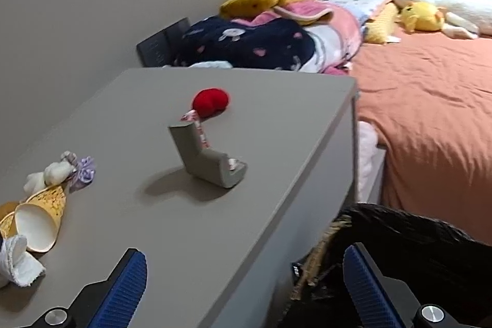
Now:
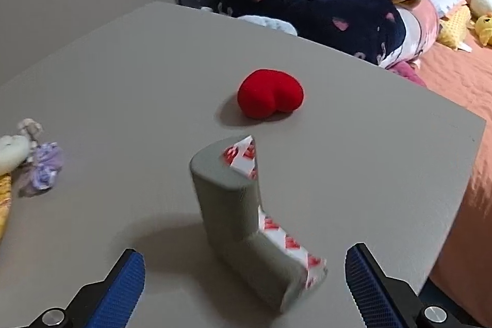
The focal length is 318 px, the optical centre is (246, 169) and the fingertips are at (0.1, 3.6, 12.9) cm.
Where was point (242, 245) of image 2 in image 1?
[198, 155]
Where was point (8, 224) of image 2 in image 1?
[66, 207]
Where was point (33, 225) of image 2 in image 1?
[81, 206]
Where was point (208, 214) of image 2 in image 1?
[184, 156]
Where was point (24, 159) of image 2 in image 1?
[69, 173]
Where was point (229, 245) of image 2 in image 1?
[195, 161]
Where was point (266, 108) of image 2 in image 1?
[209, 110]
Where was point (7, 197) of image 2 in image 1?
[62, 194]
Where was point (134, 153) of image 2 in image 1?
[139, 151]
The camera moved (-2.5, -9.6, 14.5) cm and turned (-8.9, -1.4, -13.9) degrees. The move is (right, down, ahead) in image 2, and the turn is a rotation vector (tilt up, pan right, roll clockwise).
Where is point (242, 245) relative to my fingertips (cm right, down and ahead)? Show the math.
In image 1: (198, 155)
Lens distortion: small
With the camera's turn undone = (198, 155) rotated by (8.9, 1.4, 13.9) degrees = (216, 95)
Shift in y = 95 - 245 = -150 px
Pixels from centre = 95 - 169 = -74 px
Depth = (focal length · move down - pixels from centre · move ahead) / shift = (318 · (-9.6) - (-74) · 14.5) / (-150) = (-3052.8 - (-1073)) / (-150) = -1979.8 / (-150) = 13.2 cm
Right of the camera = (x - centre x) · depth / focal length = (242 - 246) · 13.2 / 318 = -0.2 cm
Down from the camera = (y - centre y) · depth / focal length = (245 - 169) · 13.2 / 318 = 3.2 cm
From the fingertips = (right, down, depth) - fingertips = (-0.2, 3.2, 13.2) - (0.1, 3.6, 12.9) = (-0.3, -0.4, 0.3) cm
Between the fingers? yes
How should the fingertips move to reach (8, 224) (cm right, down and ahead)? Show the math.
In image 1: (66, 207)
Lens distortion: too large to triangulate
Depth by eye ≈ 18.1 cm
Right of the camera ≈ -17.4 cm
Down from the camera ≈ 4.0 cm
From the fingertips = (right, down, depth) - fingertips = (-17.4, 4.0, 18.1) - (0.1, 3.6, 12.9) = (-17.5, 0.4, 5.2) cm
Between the fingers? no
